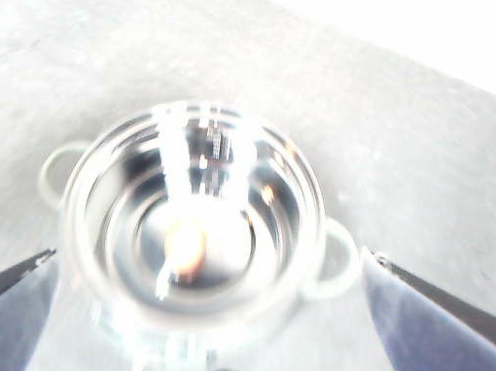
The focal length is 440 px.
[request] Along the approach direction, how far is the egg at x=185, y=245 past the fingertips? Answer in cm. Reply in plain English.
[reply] For the fingertips to be even with the egg at x=185, y=245, the arm must advance 32.6 centimetres.
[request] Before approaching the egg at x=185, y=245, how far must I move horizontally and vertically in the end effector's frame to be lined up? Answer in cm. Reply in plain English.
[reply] In the end effector's frame, pointing the fingers straight at the egg at x=185, y=245 calls for a shift of 3.9 centimetres left and 18.4 centimetres down.
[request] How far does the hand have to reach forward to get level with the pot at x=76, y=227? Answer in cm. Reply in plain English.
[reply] The along-axis distance from the fingertips to the pot at x=76, y=227 works out to 23.6 centimetres.
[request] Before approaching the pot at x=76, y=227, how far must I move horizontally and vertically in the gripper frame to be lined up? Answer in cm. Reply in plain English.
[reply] To line the gripper up with the pot at x=76, y=227 in its own frame, it should move 12.8 centimetres left and 11.3 centimetres down.
